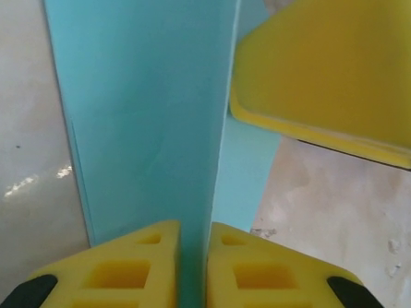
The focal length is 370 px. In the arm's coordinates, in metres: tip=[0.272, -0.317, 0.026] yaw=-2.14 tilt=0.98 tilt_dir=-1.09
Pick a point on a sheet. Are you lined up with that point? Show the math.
Sheet: pixel (140, 48)
Spot straight below the gripper: (192, 238)
Gap right in the image ~ -0.012 m
Gap up in the image ~ 0.056 m
Image right, in the arm's axes = (cos(yaw), sin(yaw)) = (cos(-2.14), sin(-2.14)) = (-0.539, -0.842)
Image up, in the arm's axes = (-sin(yaw), cos(yaw)) = (0.842, -0.539)
Move = gap right * image right + gap up * image up = -0.012 * (-0.539, -0.842) + 0.056 * (0.842, -0.539) = (0.054, -0.020) m
Goal = tip + move = (0.272, -0.317) + (0.054, -0.020) = (0.326, -0.337) m
Length of the move = sqrt(0.054**2 + (-0.020)**2) = 0.058 m
Lined up (within 0.02 m)? 0.058 >= 0.02, so no
